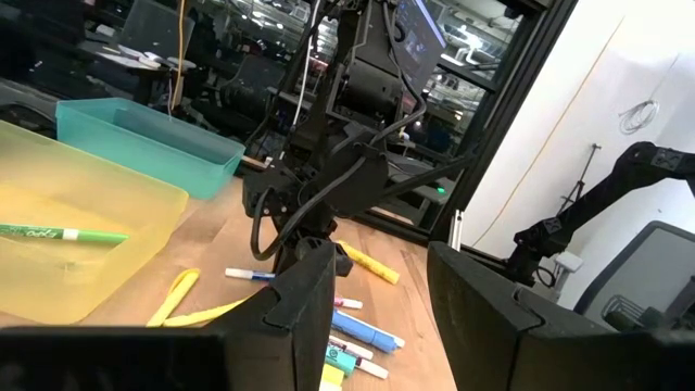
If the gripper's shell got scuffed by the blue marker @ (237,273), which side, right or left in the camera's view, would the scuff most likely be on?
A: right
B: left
B
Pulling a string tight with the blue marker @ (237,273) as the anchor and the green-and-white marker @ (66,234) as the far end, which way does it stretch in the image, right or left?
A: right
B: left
B
